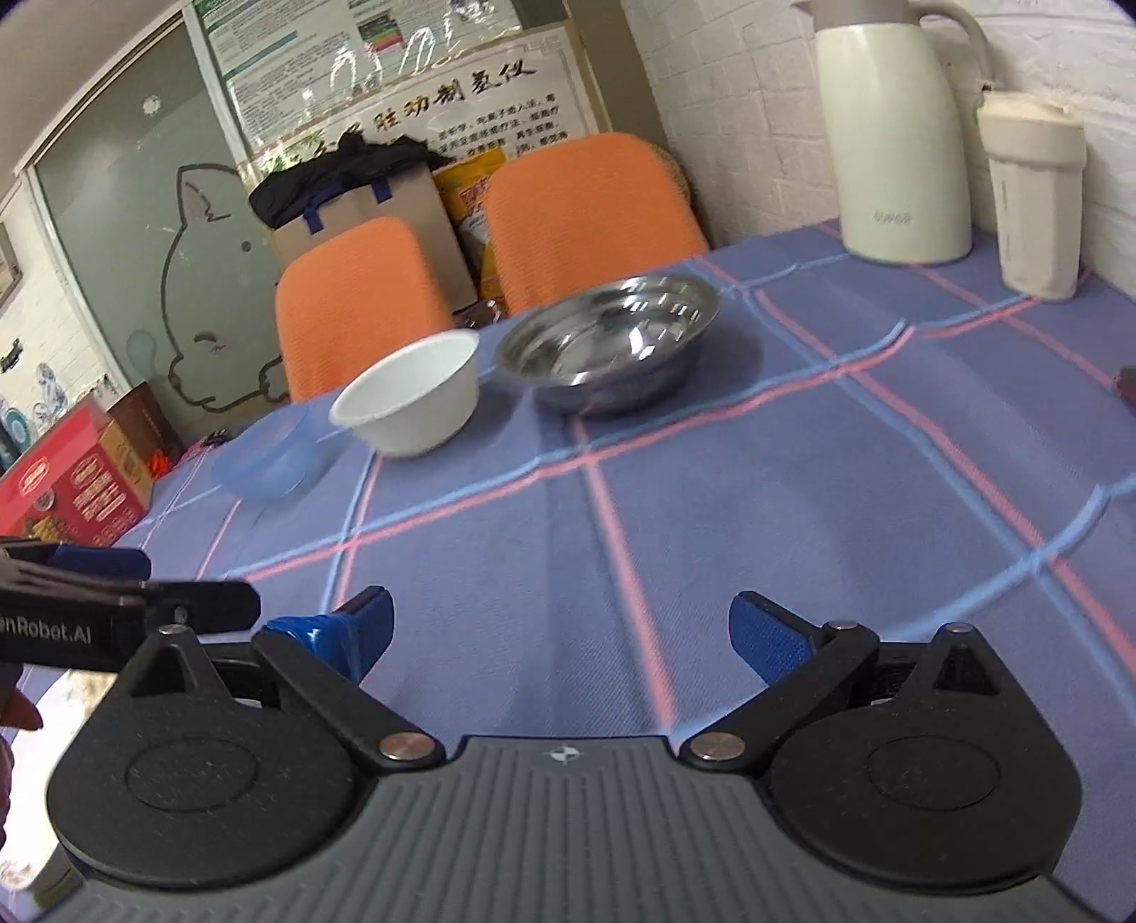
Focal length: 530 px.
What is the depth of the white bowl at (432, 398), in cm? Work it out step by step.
True size ≈ 8.8 cm
Edges: (355, 432), (474, 367)
Size in pixels = √((474 - 355)² + (432 - 367)²) = 136 px
Depth = focal length · true size / size in pixels = 530 · 8.8 / 136 = 34.3 cm
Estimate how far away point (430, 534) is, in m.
0.273
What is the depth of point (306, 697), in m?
0.063
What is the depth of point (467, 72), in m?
1.030
